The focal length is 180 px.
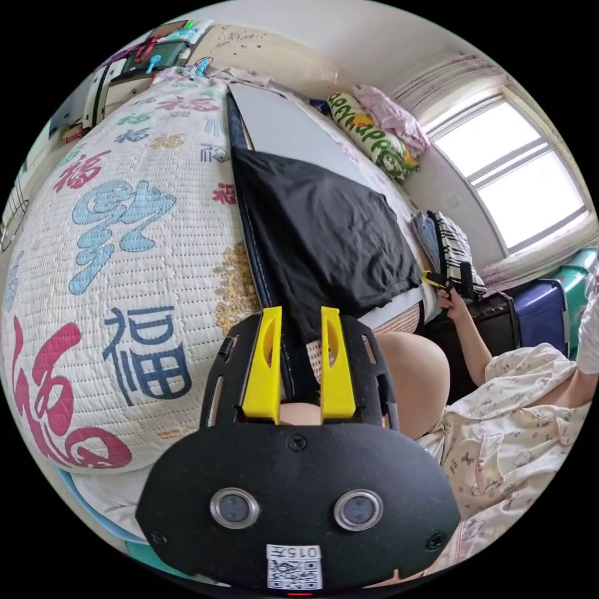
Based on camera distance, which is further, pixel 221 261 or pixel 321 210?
pixel 321 210

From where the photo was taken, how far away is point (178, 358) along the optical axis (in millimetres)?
144

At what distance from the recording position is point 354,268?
1.073 ft

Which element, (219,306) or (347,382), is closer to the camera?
(347,382)

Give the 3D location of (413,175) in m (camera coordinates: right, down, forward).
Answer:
(1.173, -1.359, 1.299)

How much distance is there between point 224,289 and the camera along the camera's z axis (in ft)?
0.647

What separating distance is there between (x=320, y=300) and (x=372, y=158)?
157.5 cm

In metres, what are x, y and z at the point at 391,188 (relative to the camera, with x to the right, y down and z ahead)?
(0.672, -0.869, 1.028)

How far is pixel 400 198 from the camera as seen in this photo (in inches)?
43.24

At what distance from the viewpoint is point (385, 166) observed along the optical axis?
115.2 cm

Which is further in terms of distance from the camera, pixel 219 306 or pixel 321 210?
pixel 321 210

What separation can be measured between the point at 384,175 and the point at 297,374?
1.686m

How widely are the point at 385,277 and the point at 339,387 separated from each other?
38.3 cm

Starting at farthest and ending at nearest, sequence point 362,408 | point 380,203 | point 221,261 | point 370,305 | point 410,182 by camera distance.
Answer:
point 410,182 → point 380,203 → point 370,305 → point 221,261 → point 362,408

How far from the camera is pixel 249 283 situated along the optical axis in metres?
0.218

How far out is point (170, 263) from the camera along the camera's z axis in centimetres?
16.8

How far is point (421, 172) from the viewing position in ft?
4.012

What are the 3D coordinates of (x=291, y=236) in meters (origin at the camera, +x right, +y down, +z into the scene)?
(-0.015, -0.107, 0.263)

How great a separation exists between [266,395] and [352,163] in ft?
2.861

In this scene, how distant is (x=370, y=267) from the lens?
36.3 centimetres

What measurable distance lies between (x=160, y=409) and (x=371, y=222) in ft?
1.925

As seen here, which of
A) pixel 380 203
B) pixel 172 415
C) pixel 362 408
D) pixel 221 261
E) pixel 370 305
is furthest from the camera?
pixel 380 203

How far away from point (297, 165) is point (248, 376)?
460 millimetres
